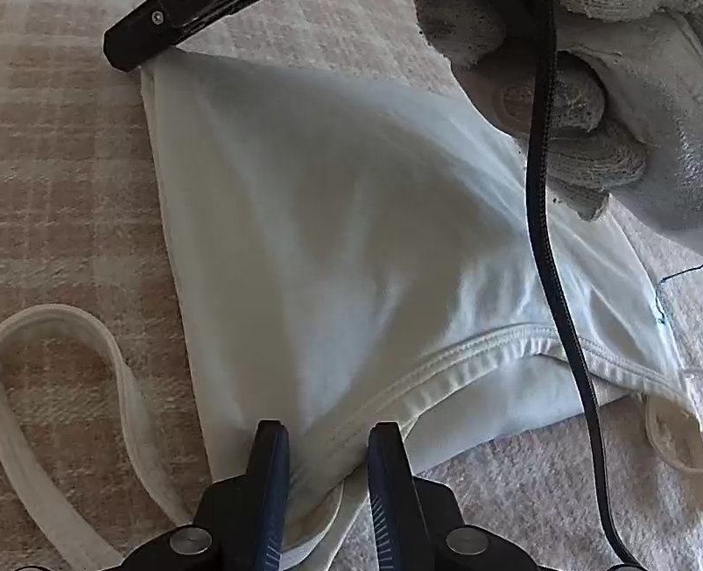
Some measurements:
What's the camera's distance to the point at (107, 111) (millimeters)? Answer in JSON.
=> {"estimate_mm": 182}
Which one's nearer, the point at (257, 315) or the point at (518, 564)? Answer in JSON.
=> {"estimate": "point at (518, 564)"}
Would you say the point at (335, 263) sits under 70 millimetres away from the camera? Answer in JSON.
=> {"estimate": false}
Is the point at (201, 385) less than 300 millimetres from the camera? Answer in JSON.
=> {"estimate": true}
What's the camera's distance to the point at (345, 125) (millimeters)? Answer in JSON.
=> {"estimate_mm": 193}
